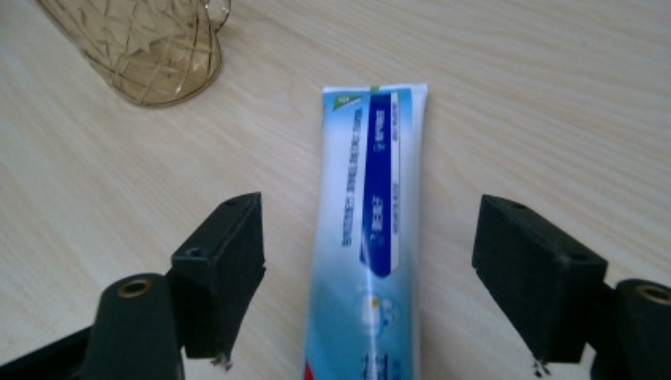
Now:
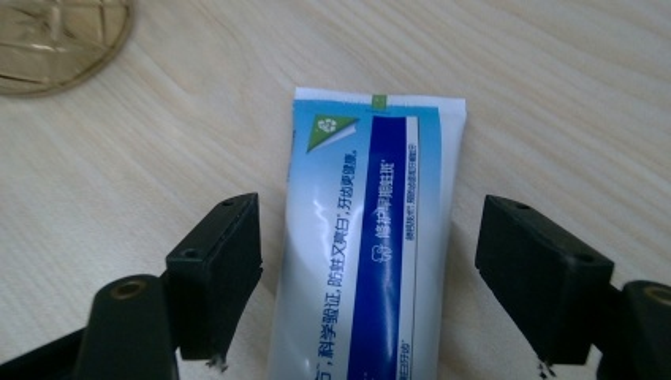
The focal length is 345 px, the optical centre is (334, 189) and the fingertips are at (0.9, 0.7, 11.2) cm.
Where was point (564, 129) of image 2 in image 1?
[494, 99]
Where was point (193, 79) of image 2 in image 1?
[260, 91]
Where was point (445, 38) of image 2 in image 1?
[413, 58]
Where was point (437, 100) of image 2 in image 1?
[409, 85]
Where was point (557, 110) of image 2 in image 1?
[489, 89]
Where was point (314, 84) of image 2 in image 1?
[334, 85]
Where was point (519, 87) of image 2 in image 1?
[463, 79]
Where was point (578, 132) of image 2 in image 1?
[504, 100]
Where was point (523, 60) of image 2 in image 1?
[463, 65]
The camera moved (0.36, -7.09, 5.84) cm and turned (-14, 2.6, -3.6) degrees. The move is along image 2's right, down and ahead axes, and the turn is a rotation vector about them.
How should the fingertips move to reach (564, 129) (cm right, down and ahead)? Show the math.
In image 1: (494, 99)
Lens distortion: small
Corrected for the turn = (494, 99) rotated by (14, -2.6, 3.6) degrees = (498, 15)
Disparity in y = 15 - 129 = -114 px
Pixels from centre = 15 - 189 = -174 px
Depth = (focal length * move down - pixels from centre * move ahead) / disparity = (345 * (-7.09) - (-174) * 5.84) / (-114) = (-2446.05 - (-1016.16)) / (-114) = -1429.89 / (-114) = 12.5 cm
Right of the camera = (x - centre x) * depth / focal length = (564 - 334) * 12.5 / 345 = 8.3 cm
Down from the camera = (y - centre y) * depth / focal length = (129 - 189) * 12.5 / 345 = -2.2 cm
From the fingertips = (right, down, depth) - fingertips = (8.3, -2.2, 12.5) - (0.9, 0.7, 11.2) = (7.4, -2.9, 1.3) cm
If I closed now, would that point be between the fingertips? no
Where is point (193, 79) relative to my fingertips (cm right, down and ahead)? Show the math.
In image 1: (260, 91)
Lens distortion: small
Corrected for the turn = (260, 91) rotated by (14, -2.6, 3.6) degrees = (244, -17)
Disparity in y = -17 - 79 = -96 px
Pixels from centre = -17 - 189 = -206 px
Depth = (focal length * move down - pixels from centre * move ahead) / disparity = (345 * (-7.09) - (-206) * 5.84) / (-96) = (-2446.05 - (-1203.04)) / (-96) = -1243.01 / (-96) = 12.9 cm
Right of the camera = (x - centre x) * depth / focal length = (193 - 334) * 12.9 / 345 = -5.3 cm
Down from the camera = (y - centre y) * depth / focal length = (79 - 189) * 12.9 / 345 = -4.1 cm
From the fingertips = (right, down, depth) - fingertips = (-5.3, -4.1, 12.9) - (0.9, 0.7, 11.2) = (-6.2, -4.8, 1.7) cm
If I closed now, would that point be between the fingertips? no
